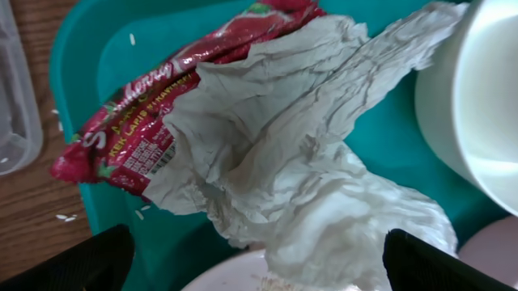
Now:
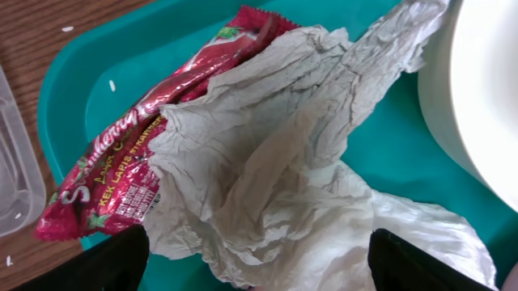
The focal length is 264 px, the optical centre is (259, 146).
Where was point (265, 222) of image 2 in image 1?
[275, 186]
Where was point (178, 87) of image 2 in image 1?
[215, 49]
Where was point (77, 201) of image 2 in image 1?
[93, 146]
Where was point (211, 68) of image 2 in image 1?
[249, 36]
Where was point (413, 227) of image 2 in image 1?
[395, 204]
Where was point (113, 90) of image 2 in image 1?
[133, 44]
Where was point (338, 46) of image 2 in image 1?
[358, 39]
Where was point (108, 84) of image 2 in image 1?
[128, 37]
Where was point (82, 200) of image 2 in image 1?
[97, 146]
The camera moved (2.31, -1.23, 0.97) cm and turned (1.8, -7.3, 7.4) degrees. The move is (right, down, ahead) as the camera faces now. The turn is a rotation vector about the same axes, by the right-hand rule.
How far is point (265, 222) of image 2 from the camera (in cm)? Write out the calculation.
In image 1: (275, 186)
Lens distortion: small
Corrected for the turn = (275, 186) rotated by (-1.8, 7.3, -7.4) degrees = (315, 191)
Disparity in x = 315 - 265 = 50 px
Pixels from centre = 315 - 259 = 56 px
Depth = (focal length · move right - pixels from centre · move ahead) / disparity = (264 · 2.31 - 56 · 0.97) / 50 = (609.84 - 54.32) / 50 = 555.52 / 50 = 11.1 cm
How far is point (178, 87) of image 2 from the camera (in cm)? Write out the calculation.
In image 1: (215, 49)
Lens distortion: small
Corrected for the turn = (215, 49) rotated by (-1.8, 7.3, -7.4) degrees = (238, 64)
Disparity in x = 238 - 178 = 60 px
Pixels from centre = 238 - 259 = -21 px
Depth = (focal length · move right - pixels from centre · move ahead) / disparity = (264 · 2.31 - (-21) · 0.97) / 60 = (609.84 - (-20.37)) / 60 = 630.21 / 60 = 10.5 cm
